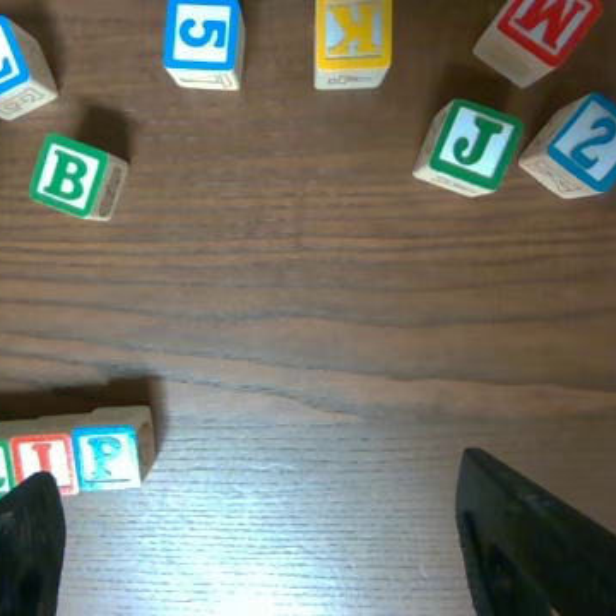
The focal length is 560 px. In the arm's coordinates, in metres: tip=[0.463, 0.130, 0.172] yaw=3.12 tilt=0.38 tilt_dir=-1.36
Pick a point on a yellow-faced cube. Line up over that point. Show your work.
Yellow-faced cube: pixel (353, 45)
Going straight down, the gripper lands at: (278, 354)
Error right in the picture ≈ 0.031 m
Error up in the picture ≈ 0.132 m
Picture right, in the arm's axes = (cos(yaw), sin(yaw)) = (cos(3.12), sin(3.12)) = (-1.000, 0.022)
Picture up, in the arm's axes = (-sin(yaw), cos(yaw)) = (-0.022, -1.000)
Move = error right · picture right + error up · picture up = 0.031 · (-1.000, 0.022) + 0.132 · (-0.022, -1.000) = (-0.034, -0.131) m
Goal = tip + move = (0.463, 0.130) + (-0.034, -0.131) = (0.429, -0.001) m
Distance to move = √((-0.034)² + (-0.131)²) = 0.135 m
Lined up already (within 0.02 m)? 0.135 ≥ 0.02, so no
